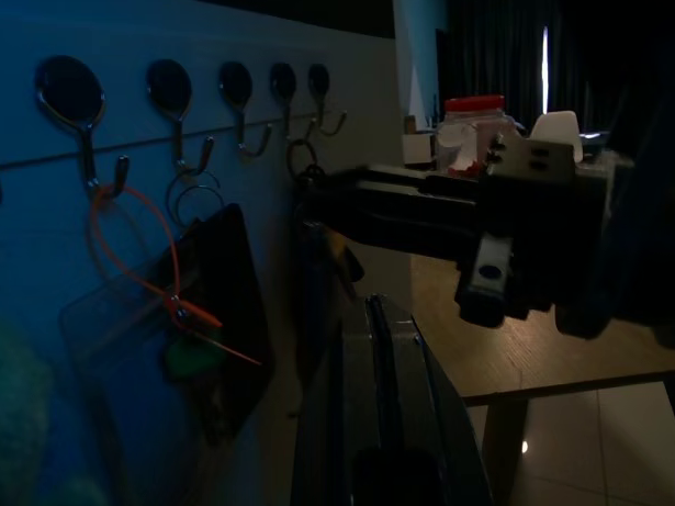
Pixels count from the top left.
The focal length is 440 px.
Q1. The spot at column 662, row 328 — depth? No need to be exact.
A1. 14 centimetres

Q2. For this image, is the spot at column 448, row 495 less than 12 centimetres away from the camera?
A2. yes

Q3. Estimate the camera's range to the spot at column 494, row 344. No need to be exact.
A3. 51 centimetres

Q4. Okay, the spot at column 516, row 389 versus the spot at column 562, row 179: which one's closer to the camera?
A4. the spot at column 562, row 179

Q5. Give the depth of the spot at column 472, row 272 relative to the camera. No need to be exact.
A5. 13 centimetres

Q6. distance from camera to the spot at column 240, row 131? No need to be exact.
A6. 19 centimetres

